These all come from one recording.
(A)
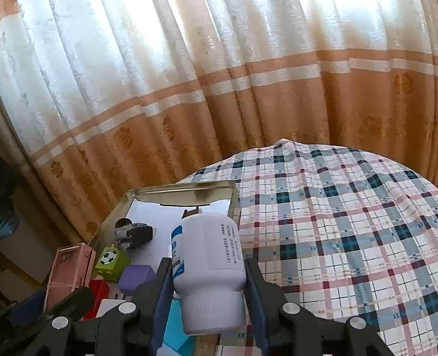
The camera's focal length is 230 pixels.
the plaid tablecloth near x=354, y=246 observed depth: 24cm
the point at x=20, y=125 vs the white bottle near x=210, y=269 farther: the point at x=20, y=125
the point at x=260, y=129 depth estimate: 63cm
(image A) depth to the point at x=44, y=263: 107cm
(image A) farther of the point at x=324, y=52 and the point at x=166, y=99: the point at x=166, y=99
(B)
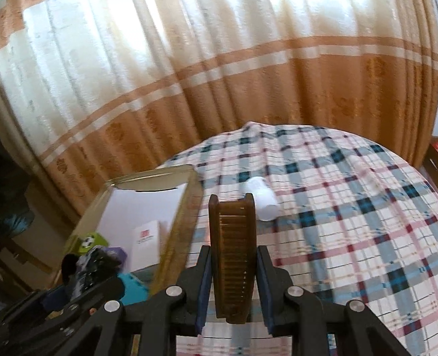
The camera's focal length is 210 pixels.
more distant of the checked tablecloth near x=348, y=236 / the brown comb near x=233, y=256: the checked tablecloth
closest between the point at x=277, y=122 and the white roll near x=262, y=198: the white roll near x=262, y=198
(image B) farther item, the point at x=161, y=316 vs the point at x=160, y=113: the point at x=160, y=113
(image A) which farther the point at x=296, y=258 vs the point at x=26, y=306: the point at x=296, y=258
